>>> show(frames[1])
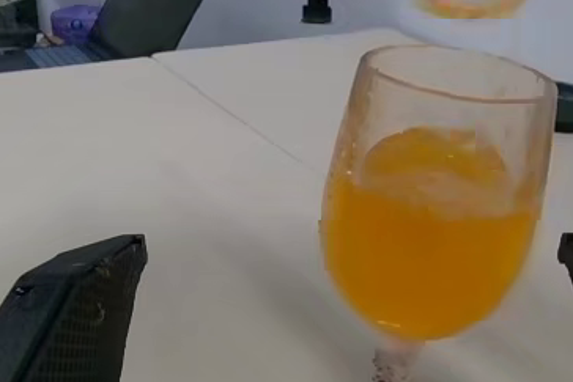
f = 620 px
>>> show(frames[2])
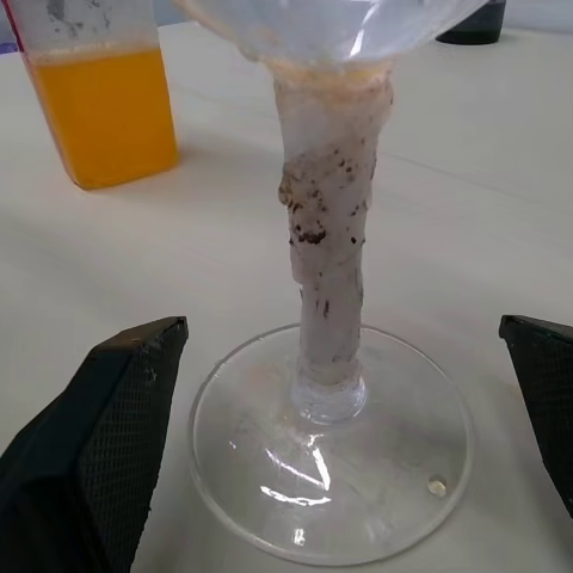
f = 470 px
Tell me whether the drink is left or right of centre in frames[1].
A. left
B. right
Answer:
B.
